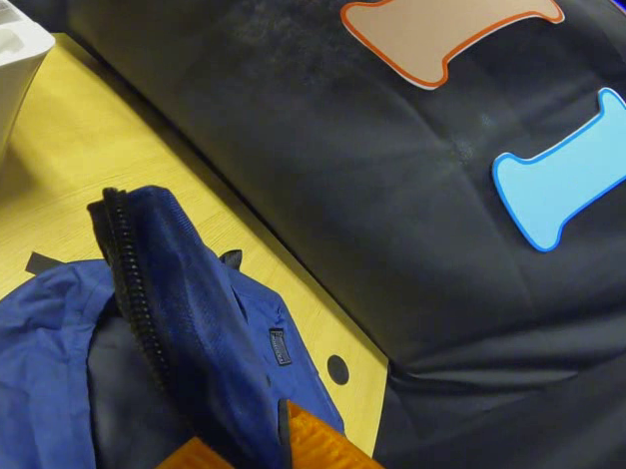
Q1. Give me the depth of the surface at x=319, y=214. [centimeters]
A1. 45.0 centimeters

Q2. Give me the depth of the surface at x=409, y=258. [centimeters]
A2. 43.7 centimeters

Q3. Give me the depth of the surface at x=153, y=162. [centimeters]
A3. 42.5 centimeters

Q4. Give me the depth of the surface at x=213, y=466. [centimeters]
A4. 7.2 centimeters

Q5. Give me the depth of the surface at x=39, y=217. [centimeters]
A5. 23.3 centimeters

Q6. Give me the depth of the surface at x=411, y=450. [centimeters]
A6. 55.9 centimeters

